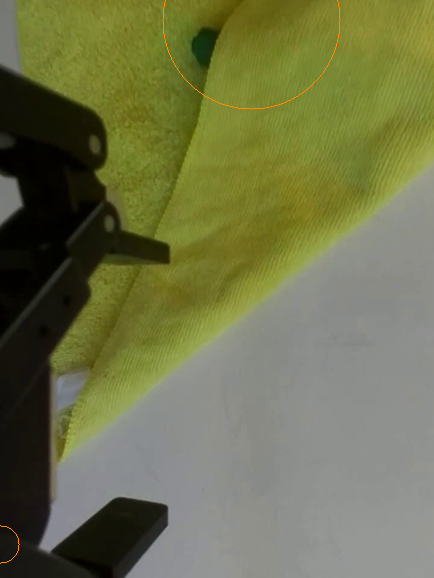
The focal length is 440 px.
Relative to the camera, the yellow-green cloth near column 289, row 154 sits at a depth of 219 mm.
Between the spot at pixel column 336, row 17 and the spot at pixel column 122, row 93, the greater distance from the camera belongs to the spot at pixel column 122, row 93.
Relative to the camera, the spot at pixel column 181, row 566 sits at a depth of 225 mm.
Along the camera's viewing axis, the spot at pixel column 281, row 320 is 222 mm out.
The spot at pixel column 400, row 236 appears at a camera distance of 208 mm.
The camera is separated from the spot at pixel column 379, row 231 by 211 mm.
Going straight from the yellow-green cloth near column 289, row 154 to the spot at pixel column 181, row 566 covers 217 mm.
